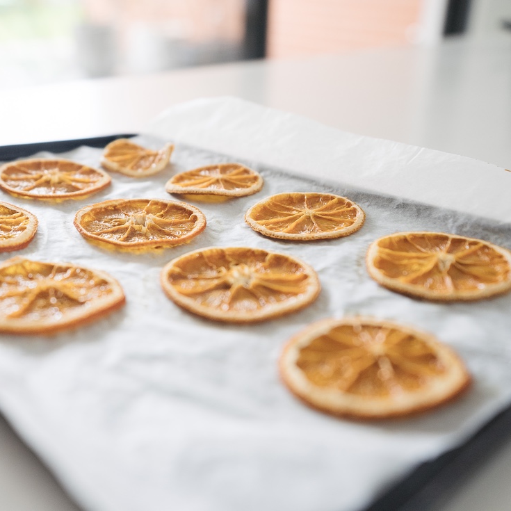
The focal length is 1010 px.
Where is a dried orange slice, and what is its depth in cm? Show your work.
Position in the image: (371, 368)
Opposite edges: (279, 361), (469, 377)
Apparent size = sqrt((469 - 279)**2 + (377 - 361)**2) = 191 px
Actual size ~ 6.5 cm
Depth = focal length * actual size / apparent size = 1010 * 6.5 / 191 = 34.4 cm
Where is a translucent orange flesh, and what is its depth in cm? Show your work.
Position in the image: (370, 360)
Opposite edges: (299, 357), (446, 369)
Apparent size = sqrt((446 - 299)**2 + (369 - 357)**2) = 147 px
Actual size ~ 5.1 cm
Depth = focal length * actual size / apparent size = 1010 * 5.1 / 147 = 35.0 cm
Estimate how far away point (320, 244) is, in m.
0.46
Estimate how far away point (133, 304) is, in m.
0.40
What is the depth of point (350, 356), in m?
0.35
